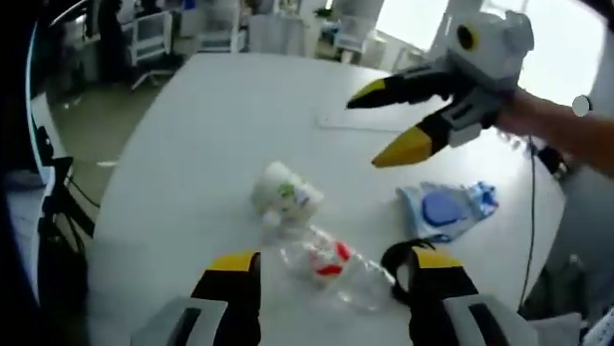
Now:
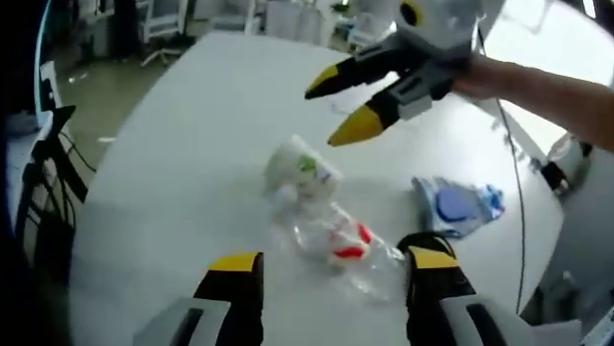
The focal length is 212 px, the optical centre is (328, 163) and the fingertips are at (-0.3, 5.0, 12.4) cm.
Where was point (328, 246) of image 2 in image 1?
[310, 265]
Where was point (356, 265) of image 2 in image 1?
[337, 281]
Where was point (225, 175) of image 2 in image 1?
[216, 203]
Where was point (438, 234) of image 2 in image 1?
[425, 241]
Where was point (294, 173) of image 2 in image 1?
[275, 200]
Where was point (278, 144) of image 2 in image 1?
[262, 169]
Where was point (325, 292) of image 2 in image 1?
[312, 306]
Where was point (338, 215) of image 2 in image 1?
[317, 237]
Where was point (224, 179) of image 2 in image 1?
[215, 207]
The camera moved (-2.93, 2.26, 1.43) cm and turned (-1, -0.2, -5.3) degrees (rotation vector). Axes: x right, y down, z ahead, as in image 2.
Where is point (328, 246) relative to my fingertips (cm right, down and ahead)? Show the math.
Same point in image 1: (310, 265)
Lens distortion: too large to triangulate
Estimated depth ≈ 19.6 cm
Right of the camera ≈ 0.0 cm
Down from the camera ≈ 8.1 cm
Offset = (right, down, depth) - fingertips = (0.0, 8.1, 19.6) - (-0.3, 5.0, 12.4) = (0.3, 3.1, 7.2) cm
Is that point where the fingertips would close? no
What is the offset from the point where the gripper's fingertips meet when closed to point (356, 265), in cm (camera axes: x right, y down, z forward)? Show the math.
Same point in image 1: (337, 281)
Lens distortion: too large to triangulate
Estimated depth ≈ 19.4 cm
Right of the camera ≈ 2.8 cm
Down from the camera ≈ 10.3 cm
Offset = (right, down, depth) - fingertips = (2.8, 10.3, 19.4) - (-0.3, 5.0, 12.4) = (3.1, 5.3, 7.0) cm
Is that point where the fingertips would close? no
